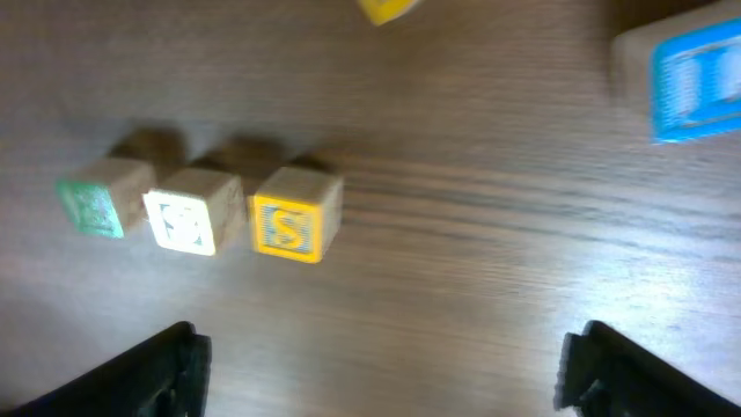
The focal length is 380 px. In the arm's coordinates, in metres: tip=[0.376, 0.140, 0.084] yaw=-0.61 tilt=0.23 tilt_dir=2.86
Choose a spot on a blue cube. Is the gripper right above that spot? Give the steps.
Blue cube: pixel (698, 80)
Spot straight below the gripper: (411, 190)
Error right in the picture ≈ 0.080 m
Error up in the picture ≈ 0.057 m
Picture right, in the arm's axes = (cos(yaw), sin(yaw)) = (cos(-0.61), sin(-0.61)) = (0.820, -0.573)
Picture up, in the arm's axes = (-sin(yaw), cos(yaw)) = (0.573, 0.820)
Move = error right × picture right + error up × picture up = 0.080 × (0.820, -0.573) + 0.057 × (0.573, 0.820) = (0.098, 0.001) m
Target = tip + move = (0.376, 0.140) + (0.098, 0.001) = (0.474, 0.141) m
Length of the move = √(0.098² + 0.001²) = 0.098 m
Lined up (within 0.02 m)? 0.098 ≥ 0.02, so no
